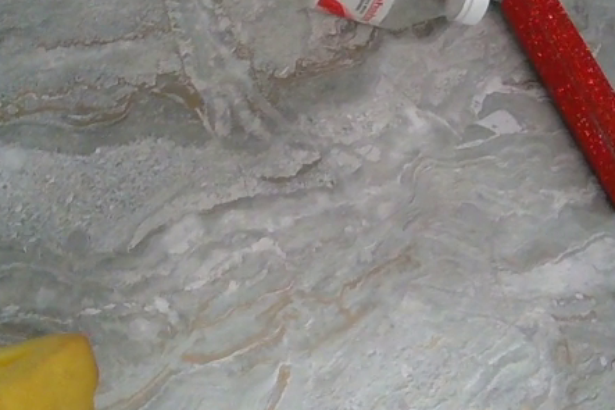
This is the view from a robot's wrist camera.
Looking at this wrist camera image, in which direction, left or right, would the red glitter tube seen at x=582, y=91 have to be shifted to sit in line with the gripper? left
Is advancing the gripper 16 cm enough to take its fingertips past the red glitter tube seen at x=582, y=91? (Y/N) N
